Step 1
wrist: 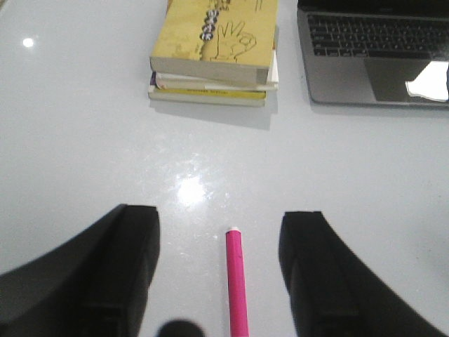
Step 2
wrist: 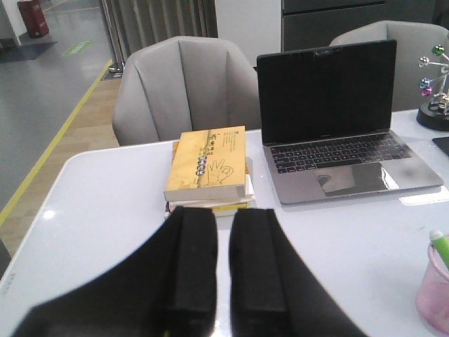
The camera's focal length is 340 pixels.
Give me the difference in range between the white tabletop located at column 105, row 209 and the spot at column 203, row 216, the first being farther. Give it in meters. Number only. 0.568
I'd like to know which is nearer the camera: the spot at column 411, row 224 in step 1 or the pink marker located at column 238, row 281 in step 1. pink marker located at column 238, row 281 in step 1
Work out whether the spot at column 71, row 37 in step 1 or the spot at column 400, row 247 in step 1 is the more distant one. spot at column 71, row 37 in step 1
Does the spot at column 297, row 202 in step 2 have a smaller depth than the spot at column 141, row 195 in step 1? no
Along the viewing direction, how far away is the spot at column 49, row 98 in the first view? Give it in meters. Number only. 0.443
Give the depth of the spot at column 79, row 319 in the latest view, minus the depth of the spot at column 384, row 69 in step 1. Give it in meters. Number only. -0.426
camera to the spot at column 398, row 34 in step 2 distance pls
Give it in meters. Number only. 1.021
